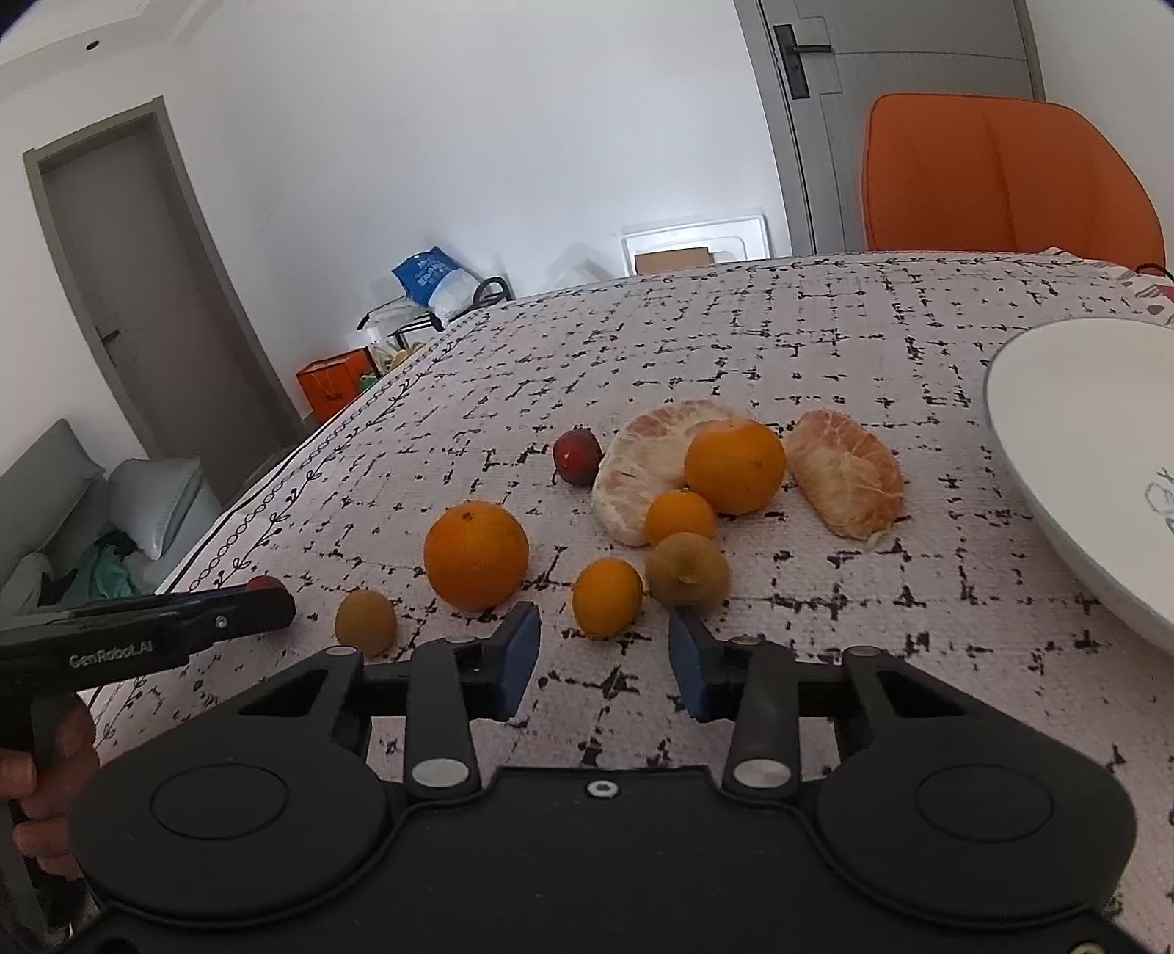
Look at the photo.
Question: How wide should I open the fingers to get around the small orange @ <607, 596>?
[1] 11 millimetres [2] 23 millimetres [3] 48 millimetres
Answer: 2

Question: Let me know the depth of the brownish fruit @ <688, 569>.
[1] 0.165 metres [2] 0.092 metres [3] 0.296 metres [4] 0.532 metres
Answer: 1

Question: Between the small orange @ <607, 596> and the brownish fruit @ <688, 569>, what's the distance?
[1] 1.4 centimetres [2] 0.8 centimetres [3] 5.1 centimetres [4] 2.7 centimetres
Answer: 4

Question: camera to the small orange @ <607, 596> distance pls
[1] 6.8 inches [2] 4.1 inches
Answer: 1

